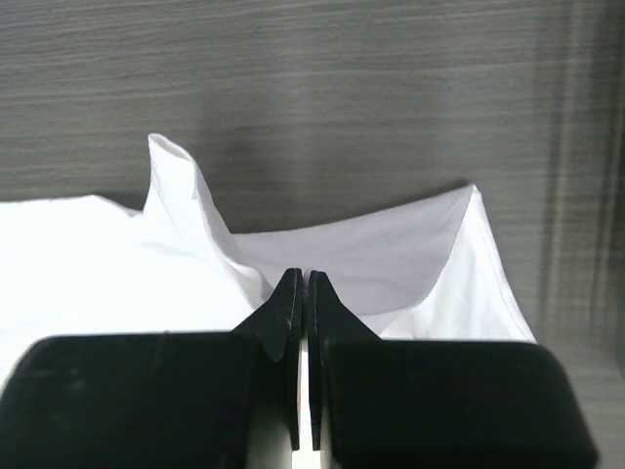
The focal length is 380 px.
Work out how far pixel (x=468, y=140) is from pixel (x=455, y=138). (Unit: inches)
About 0.3 in apart.
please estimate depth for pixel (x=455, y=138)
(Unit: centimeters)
25.8 cm or so.
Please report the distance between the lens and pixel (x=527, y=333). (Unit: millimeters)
Roughly 274 mm from the viewpoint.
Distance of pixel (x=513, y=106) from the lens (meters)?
The depth is 0.251 m.
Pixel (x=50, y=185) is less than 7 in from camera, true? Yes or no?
No
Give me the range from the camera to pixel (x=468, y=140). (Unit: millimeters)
Close to 258 mm.
